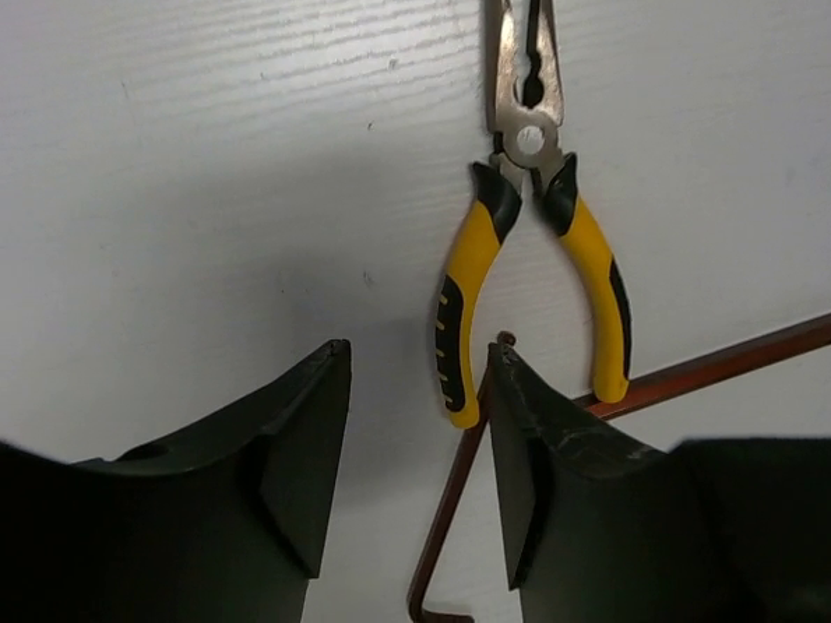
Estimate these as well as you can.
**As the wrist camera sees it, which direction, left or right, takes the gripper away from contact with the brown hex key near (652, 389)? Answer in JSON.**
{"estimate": "left"}

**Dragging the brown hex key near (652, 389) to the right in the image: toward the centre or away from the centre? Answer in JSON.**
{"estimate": "away from the centre"}

